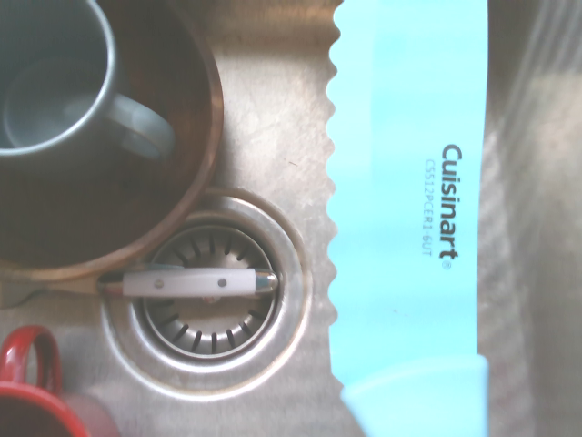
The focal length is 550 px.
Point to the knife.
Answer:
(409, 210)

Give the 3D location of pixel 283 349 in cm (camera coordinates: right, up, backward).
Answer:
(-0.5, -7.7, -31.2)

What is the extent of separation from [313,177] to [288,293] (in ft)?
0.231

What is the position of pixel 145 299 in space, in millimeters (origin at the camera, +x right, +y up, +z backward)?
(-84, -49, -316)

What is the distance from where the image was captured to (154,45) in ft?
1.052

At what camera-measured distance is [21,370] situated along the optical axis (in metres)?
0.254

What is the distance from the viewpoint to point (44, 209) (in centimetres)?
31.7

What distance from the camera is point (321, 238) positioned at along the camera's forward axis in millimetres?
324

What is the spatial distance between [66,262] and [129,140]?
8.4 centimetres

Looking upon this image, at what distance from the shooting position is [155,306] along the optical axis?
0.318 m

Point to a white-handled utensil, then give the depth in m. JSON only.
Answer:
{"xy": [196, 285], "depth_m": 0.307}

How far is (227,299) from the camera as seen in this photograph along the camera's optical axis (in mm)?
321

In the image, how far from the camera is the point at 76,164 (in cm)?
27.8

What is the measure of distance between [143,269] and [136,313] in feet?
0.085

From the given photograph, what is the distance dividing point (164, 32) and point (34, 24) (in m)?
0.066

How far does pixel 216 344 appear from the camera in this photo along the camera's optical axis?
316 mm
